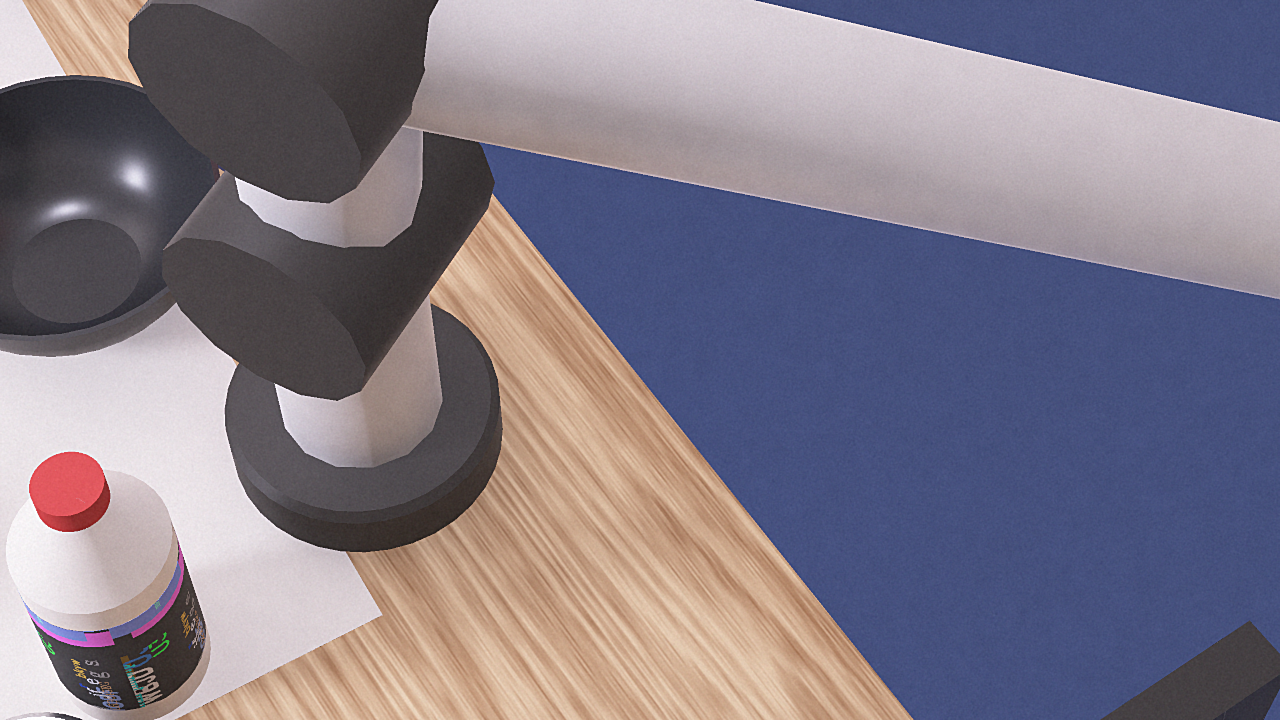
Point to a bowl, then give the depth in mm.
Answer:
(88,212), 1208 mm

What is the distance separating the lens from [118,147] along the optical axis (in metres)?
1.204

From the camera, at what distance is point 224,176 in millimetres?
979

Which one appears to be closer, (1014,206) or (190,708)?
(1014,206)

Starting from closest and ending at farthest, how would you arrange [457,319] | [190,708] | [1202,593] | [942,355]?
[190,708] → [457,319] → [1202,593] → [942,355]

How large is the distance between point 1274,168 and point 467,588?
0.406m

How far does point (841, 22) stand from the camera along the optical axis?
942 millimetres

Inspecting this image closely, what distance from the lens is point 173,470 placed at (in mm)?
1129

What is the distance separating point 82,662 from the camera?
3.301 feet

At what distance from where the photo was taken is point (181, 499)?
3.676ft

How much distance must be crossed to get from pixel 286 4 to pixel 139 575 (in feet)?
0.909

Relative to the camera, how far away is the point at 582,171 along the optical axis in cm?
236.8

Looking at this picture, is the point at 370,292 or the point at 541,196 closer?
the point at 370,292

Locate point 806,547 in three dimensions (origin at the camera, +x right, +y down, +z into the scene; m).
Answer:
(0.150, 0.169, 2.133)

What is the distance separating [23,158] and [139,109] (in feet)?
0.220

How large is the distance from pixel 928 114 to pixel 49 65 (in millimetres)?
550

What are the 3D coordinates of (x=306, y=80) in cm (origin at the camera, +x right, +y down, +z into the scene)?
(-11.4, -9.6, 81.3)

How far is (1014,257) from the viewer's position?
2.311m
